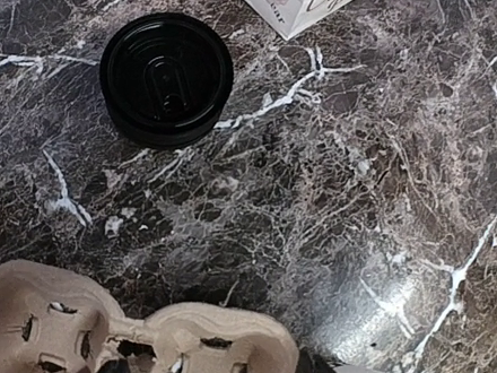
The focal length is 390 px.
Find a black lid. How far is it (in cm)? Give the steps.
Position in the image: (165, 68)
Edge pixels: (101, 81), (232, 81)
Apparent size = 232 − 101 = 131 px
True size ≈ 8.7 cm
Distance from the camera = focal length × true size / apparent size = 390 × 8.7 / 131 = 25.9 cm
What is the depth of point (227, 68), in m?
0.256
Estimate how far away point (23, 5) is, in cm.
32.5
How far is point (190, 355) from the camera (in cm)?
25.4
